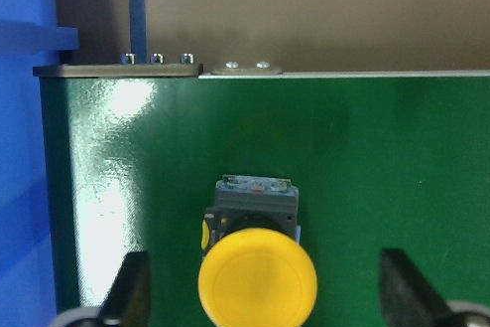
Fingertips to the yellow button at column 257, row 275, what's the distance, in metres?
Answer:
0.005 m.
